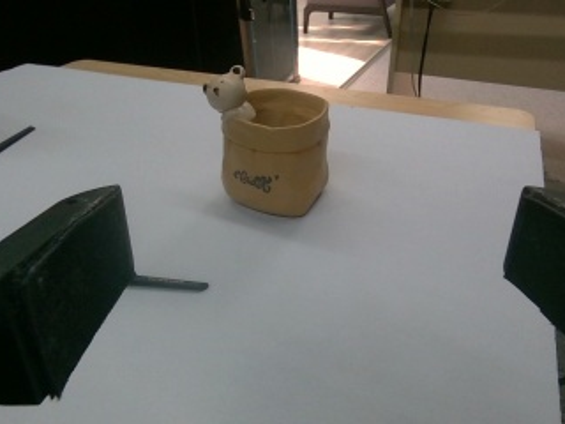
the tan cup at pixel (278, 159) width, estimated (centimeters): 7.6
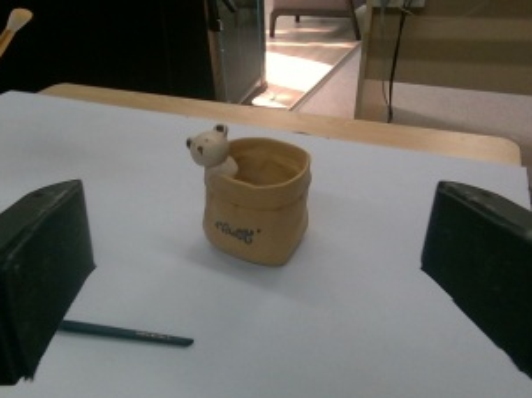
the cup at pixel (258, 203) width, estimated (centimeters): 7.2
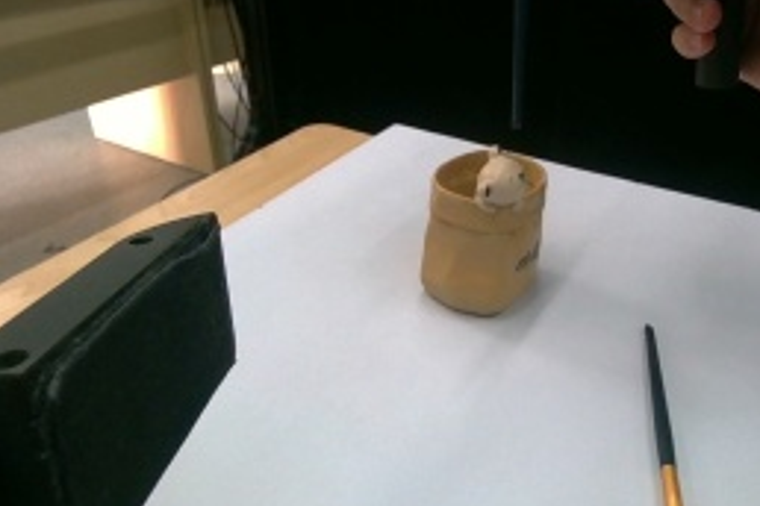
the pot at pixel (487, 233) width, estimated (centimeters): 6.8
